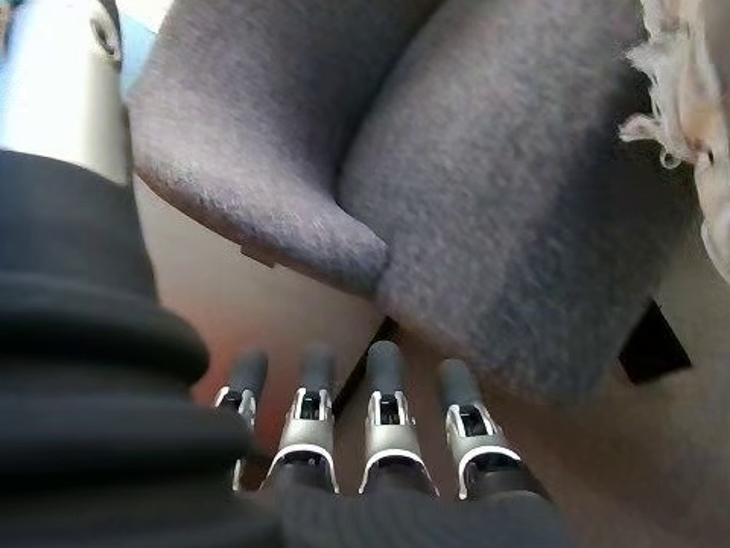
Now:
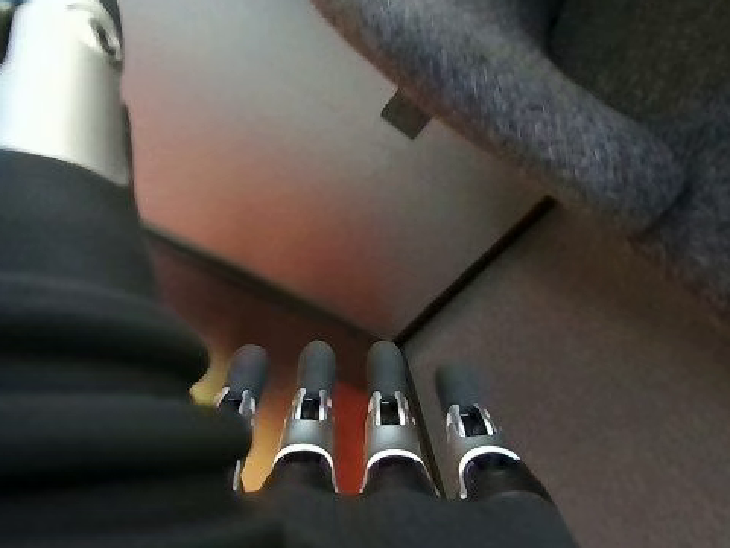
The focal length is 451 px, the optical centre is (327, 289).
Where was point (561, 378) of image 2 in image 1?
hidden
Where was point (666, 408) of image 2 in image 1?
hidden
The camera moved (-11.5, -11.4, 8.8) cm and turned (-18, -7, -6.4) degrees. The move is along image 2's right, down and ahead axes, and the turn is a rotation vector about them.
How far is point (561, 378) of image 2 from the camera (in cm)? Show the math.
Same point in image 1: hidden, so can't triangulate
Depth ≈ 83.9 cm
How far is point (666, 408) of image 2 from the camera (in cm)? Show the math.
Same point in image 1: hidden, so can't triangulate
Depth ≈ 67.6 cm
